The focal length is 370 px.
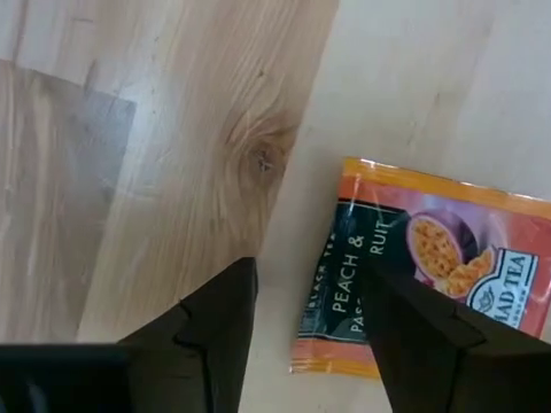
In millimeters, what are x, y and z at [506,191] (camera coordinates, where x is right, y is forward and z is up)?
(65, 104, 4)

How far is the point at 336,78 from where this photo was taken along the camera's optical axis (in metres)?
0.09

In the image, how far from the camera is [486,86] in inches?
3.86

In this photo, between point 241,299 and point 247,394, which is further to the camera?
point 247,394

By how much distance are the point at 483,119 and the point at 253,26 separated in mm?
65

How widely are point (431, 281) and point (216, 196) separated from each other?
0.205ft

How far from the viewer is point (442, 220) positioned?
100 mm

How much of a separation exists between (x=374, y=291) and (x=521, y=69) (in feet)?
0.23

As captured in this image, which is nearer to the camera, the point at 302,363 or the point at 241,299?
the point at 241,299

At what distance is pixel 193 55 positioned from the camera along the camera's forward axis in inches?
3.53

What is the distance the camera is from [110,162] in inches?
3.63

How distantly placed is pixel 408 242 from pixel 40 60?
0.334ft

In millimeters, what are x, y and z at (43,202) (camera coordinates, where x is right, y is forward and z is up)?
(-58, 92, 1)

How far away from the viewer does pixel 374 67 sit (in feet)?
0.31

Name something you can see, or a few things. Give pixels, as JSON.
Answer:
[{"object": "orange peach tea sachet", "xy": [427, 281]}]

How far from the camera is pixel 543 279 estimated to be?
10.4cm

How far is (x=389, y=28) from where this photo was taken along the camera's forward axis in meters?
0.09
